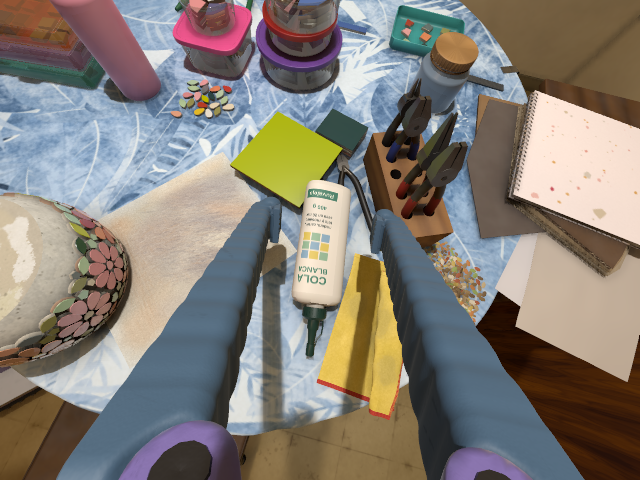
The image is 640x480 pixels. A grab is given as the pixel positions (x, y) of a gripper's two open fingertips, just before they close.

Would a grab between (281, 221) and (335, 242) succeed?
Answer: No

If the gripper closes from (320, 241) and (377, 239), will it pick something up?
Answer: No

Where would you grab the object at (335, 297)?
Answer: [[289, 262], [350, 270]]

